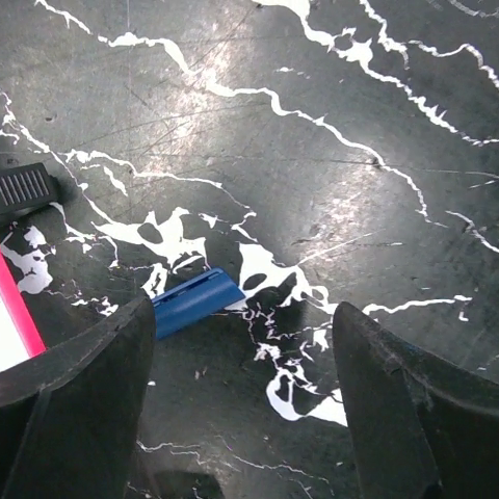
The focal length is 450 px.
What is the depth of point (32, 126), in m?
0.16
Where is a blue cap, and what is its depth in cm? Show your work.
Pixel: (209, 291)
Edge pixels: (184, 282), (201, 318)
Size in the image = sqrt((201 - 184)^2 + (318 - 282)^2) = 40 px
Actual size: about 1.5 cm
Distance from the camera = focal length * actual size / size in the image = 450 * 1.5 / 40 = 16.9 cm
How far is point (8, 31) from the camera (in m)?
0.15
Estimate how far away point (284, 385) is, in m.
0.18
